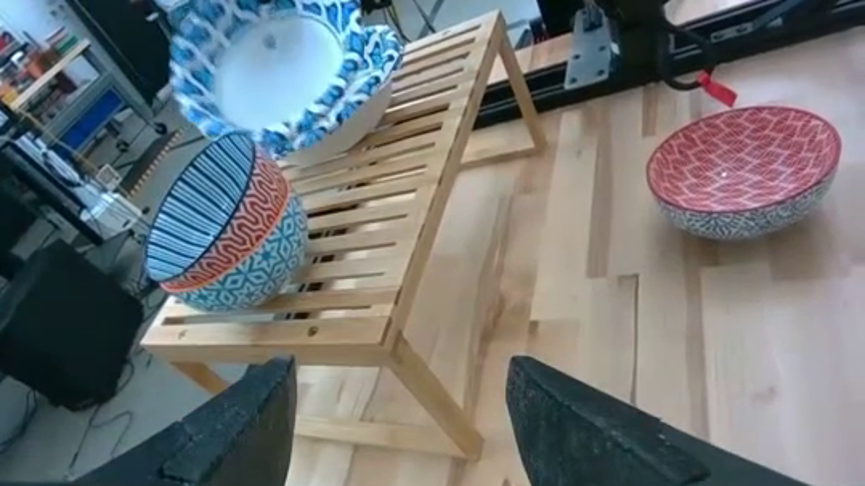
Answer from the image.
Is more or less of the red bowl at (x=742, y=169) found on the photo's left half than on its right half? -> Less
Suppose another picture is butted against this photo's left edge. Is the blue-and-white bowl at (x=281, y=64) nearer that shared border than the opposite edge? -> Yes
